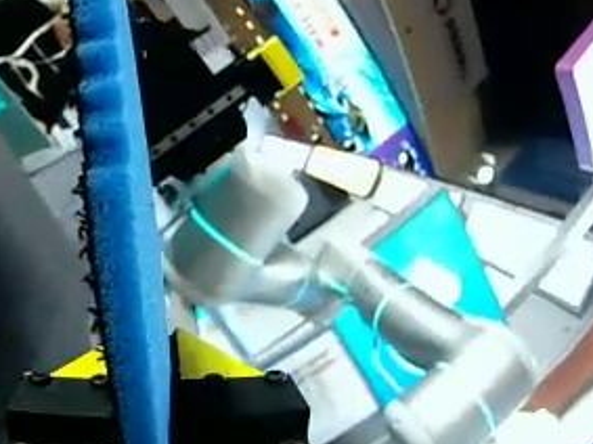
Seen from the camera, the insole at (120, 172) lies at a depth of 0.05m.
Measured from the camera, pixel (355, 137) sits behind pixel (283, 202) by 6.22m.
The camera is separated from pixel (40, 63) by 1.43m.
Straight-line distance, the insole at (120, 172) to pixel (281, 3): 6.73m.
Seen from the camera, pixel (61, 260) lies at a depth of 0.83m.
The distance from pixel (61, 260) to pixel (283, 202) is 0.60m.
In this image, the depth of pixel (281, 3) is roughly 5.99m.
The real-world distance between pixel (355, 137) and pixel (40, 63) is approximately 5.64m.
